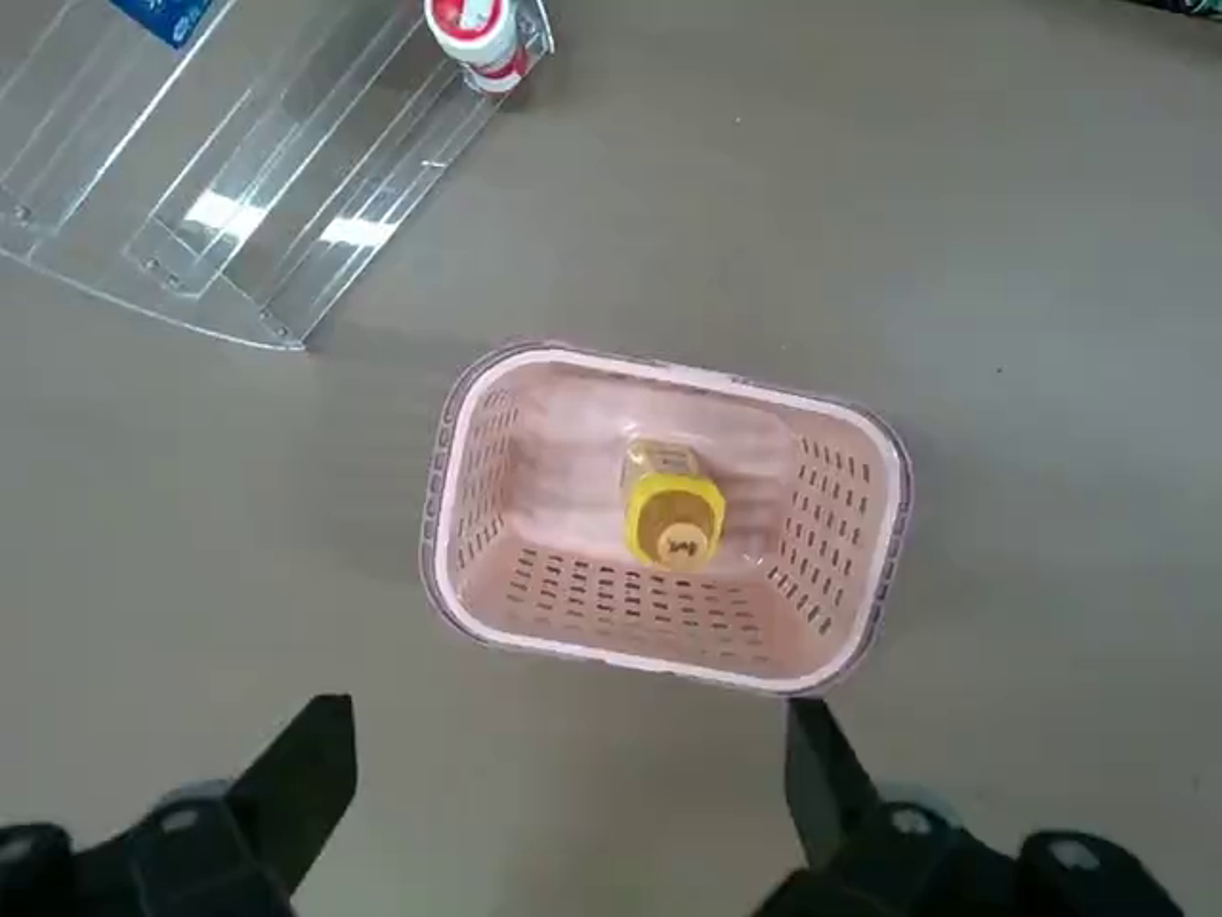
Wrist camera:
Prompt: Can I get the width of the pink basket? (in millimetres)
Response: 191

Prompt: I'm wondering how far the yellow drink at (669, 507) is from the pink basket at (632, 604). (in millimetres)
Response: 116

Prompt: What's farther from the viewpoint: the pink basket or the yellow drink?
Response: pink basket

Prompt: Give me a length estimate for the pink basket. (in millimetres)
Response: 303

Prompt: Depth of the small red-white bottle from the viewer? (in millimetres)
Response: 466

